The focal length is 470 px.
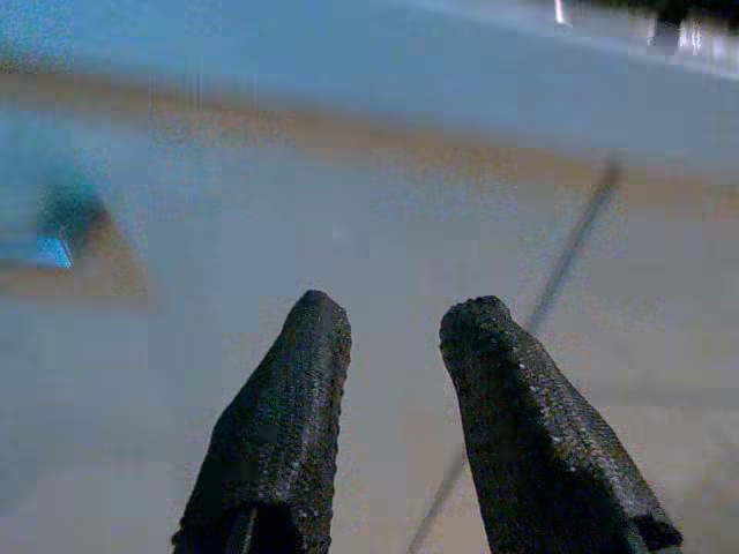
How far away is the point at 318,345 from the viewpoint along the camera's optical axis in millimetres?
80

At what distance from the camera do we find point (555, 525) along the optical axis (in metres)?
0.060

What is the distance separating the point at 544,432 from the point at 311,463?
0.105 feet

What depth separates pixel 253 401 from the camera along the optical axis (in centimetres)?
6.7

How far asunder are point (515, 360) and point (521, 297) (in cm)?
16.9

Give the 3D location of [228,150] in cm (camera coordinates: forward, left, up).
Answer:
(16.0, 4.8, 4.2)

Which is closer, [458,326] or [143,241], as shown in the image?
[458,326]

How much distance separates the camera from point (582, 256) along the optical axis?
0.721 ft

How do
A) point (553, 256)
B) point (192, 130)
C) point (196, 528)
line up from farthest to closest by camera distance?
point (553, 256)
point (192, 130)
point (196, 528)

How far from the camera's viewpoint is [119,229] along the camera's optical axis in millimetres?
173

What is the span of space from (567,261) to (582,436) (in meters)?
0.175

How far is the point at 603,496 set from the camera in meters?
0.056

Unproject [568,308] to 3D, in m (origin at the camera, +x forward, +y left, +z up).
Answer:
(0.242, -0.106, -0.018)

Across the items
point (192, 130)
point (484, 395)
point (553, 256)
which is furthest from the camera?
point (553, 256)

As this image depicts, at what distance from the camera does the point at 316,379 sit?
0.072 metres

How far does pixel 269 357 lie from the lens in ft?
0.251

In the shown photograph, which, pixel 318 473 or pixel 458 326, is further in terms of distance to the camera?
pixel 458 326

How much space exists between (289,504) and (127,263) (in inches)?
6.13

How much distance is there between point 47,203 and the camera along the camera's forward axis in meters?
0.164

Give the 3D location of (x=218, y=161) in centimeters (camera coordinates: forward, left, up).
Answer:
(16.2, 5.2, 3.9)

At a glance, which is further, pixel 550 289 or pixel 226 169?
pixel 550 289

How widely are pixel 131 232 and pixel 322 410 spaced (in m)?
0.140
